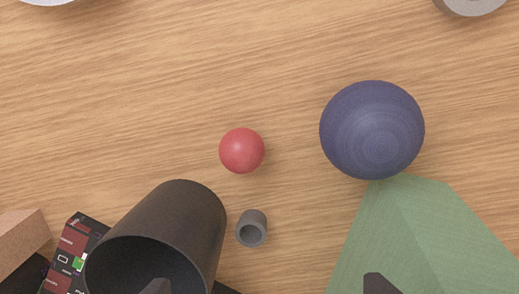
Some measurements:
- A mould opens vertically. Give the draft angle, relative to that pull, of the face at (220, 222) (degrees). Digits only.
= 5
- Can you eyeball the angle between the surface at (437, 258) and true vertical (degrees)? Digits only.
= 0
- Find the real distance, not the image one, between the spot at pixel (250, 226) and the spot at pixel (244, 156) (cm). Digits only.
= 9.5
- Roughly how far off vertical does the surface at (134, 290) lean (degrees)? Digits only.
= 3
